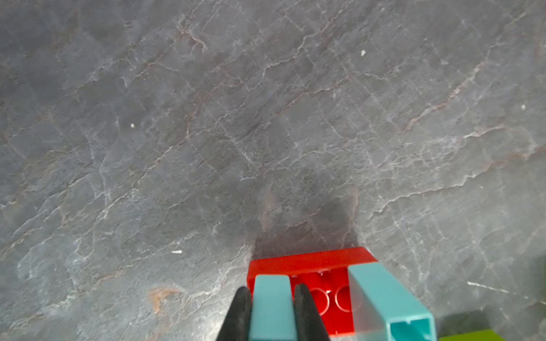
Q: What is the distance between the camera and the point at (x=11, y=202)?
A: 13.8 centimeters.
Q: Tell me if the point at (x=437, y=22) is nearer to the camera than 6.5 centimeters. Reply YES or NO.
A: NO.
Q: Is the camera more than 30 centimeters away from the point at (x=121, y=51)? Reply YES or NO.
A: NO.
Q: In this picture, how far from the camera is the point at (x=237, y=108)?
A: 13.7 centimeters.
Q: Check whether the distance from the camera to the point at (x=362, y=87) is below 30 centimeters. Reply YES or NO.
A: YES.
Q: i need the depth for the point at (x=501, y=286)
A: 14.5 centimeters.
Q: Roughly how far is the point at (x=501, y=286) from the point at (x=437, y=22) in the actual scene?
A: 14.7 centimeters.
